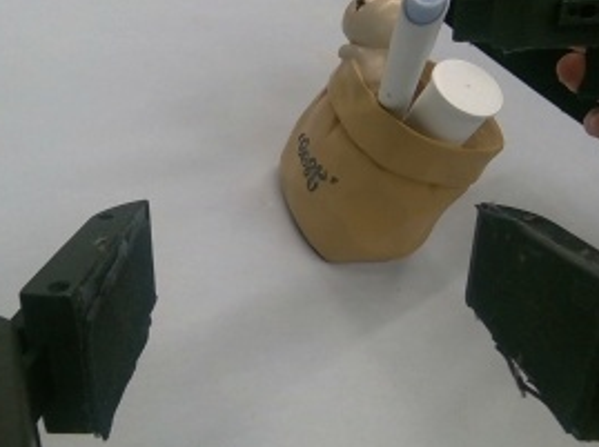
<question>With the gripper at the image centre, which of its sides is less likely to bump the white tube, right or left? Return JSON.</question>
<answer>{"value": "left"}</answer>
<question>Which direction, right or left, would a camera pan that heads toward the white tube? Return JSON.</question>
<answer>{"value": "right"}</answer>
